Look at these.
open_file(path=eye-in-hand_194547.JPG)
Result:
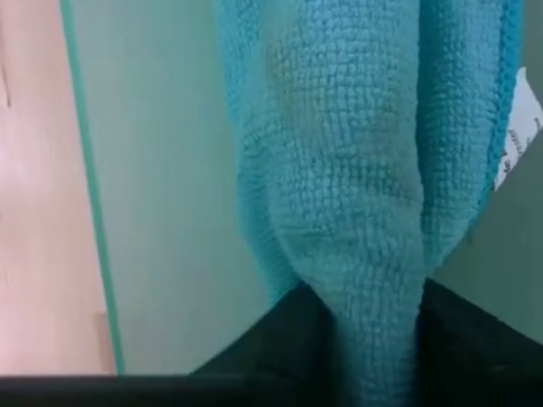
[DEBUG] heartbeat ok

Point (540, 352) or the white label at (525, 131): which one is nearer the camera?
point (540, 352)
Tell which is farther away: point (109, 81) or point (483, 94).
point (109, 81)
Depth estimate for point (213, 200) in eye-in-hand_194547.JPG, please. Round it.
13 cm
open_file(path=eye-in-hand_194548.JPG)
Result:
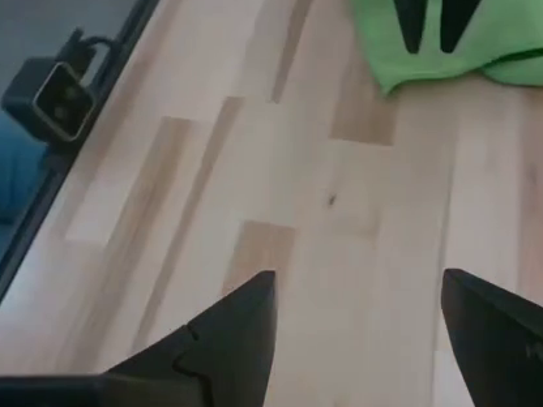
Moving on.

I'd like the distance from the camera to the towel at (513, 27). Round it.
29 cm
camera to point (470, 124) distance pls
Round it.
29 cm
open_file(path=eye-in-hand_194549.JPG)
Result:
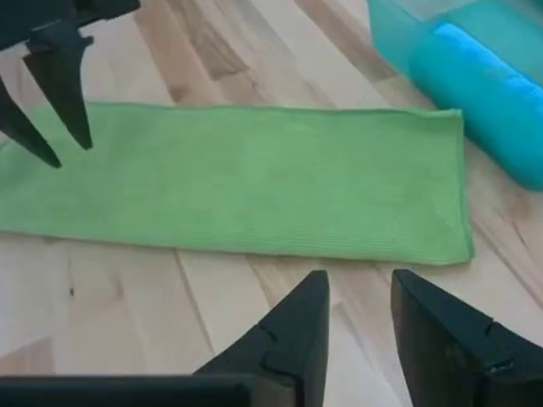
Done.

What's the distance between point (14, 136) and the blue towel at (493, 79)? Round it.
35 cm
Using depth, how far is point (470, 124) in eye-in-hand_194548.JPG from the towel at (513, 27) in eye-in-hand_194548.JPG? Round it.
8 cm
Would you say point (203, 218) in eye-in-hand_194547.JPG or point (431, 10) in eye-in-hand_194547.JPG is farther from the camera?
point (203, 218) in eye-in-hand_194547.JPG
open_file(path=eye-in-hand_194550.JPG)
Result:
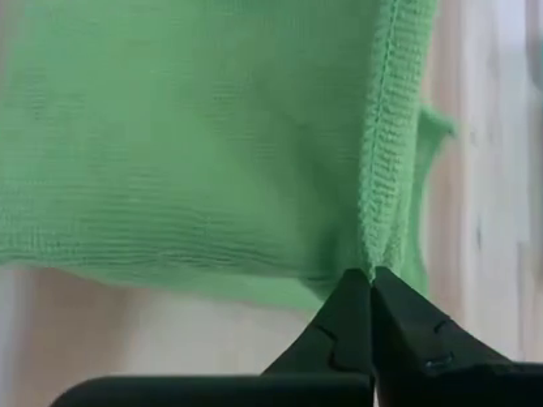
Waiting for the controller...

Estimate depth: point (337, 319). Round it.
7 cm
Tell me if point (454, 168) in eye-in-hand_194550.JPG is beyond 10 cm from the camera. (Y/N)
Y
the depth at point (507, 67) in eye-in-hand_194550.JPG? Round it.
34 cm
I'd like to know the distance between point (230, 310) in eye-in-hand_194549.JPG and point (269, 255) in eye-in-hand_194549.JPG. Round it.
5 cm
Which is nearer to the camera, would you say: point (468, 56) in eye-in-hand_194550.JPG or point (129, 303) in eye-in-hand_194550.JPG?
point (129, 303) in eye-in-hand_194550.JPG
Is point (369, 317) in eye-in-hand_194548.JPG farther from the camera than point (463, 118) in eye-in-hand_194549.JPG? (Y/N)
N
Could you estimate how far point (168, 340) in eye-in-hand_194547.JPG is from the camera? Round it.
13 cm
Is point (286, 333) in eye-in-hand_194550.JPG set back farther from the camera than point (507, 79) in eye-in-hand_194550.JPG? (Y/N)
N
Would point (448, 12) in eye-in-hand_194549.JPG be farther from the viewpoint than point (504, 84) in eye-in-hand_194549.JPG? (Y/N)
Y
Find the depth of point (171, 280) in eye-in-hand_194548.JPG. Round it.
27 cm
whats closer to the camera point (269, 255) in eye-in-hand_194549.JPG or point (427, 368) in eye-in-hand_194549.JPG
point (427, 368) in eye-in-hand_194549.JPG
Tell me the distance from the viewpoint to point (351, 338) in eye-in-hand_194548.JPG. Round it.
24 cm
